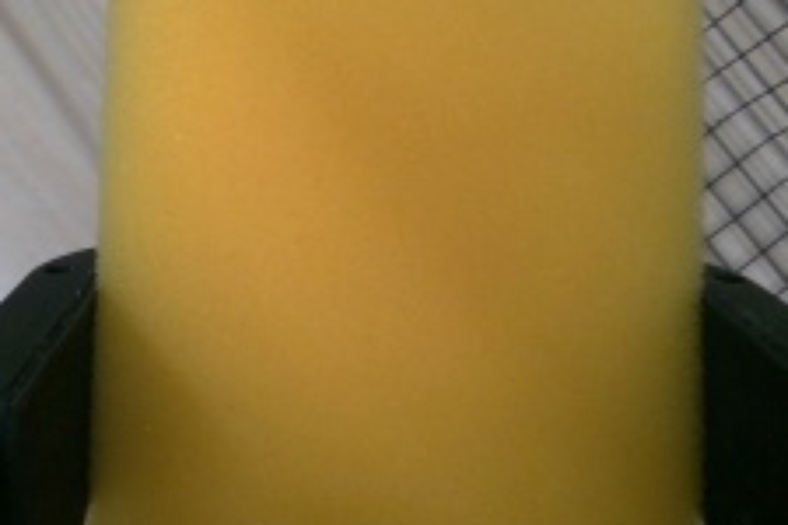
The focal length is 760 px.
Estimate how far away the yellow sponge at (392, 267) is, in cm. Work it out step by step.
Actual size ≈ 6.5 cm
Edges: (103, 267), (698, 267)
Size in pixels = 698 − 103 = 595 px
Depth = focal length × actual size / size in pixels = 760 × 6.5 / 595 = 8.3 cm
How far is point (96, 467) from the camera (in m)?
0.082
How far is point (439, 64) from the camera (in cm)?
8.3
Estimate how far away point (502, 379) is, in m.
0.081
